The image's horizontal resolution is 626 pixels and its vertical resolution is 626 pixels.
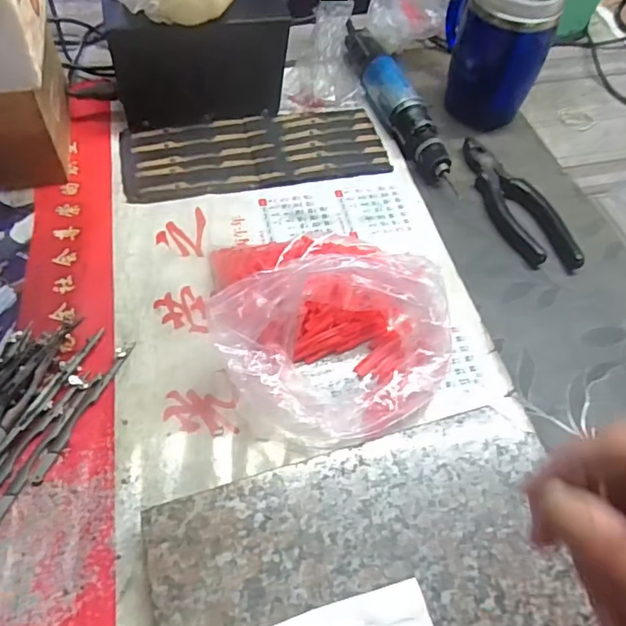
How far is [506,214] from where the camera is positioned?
481 millimetres

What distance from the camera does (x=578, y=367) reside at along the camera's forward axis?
1.317ft

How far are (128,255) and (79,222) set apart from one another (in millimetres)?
59

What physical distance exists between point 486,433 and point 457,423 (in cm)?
1.9

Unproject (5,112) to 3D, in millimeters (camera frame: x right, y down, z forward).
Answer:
(-238, -156, 416)

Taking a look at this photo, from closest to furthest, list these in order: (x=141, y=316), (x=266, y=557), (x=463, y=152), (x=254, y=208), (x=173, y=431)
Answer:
(x=266, y=557) → (x=173, y=431) → (x=141, y=316) → (x=254, y=208) → (x=463, y=152)

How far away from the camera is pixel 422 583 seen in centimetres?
28.5

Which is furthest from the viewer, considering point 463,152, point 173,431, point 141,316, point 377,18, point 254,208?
point 377,18

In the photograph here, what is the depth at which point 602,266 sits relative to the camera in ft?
1.502

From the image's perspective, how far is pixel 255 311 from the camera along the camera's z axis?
14.07 inches

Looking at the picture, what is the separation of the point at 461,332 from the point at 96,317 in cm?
27.6

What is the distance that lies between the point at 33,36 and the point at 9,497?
0.313 metres

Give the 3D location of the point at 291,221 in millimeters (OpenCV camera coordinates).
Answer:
(-19, -81, 473)

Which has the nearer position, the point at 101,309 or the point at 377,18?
the point at 101,309

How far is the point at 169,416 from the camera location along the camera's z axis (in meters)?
0.359

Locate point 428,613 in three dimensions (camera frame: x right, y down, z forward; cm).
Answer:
(5.9, 15.4, 27.4)

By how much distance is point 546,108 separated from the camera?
59.5cm

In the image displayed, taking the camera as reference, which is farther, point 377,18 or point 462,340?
point 377,18

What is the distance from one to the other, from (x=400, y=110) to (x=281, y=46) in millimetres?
127

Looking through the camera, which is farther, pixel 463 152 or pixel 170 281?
pixel 463 152

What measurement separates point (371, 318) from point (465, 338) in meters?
0.076

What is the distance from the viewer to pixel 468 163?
0.524m

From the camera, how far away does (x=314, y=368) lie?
38.9 cm
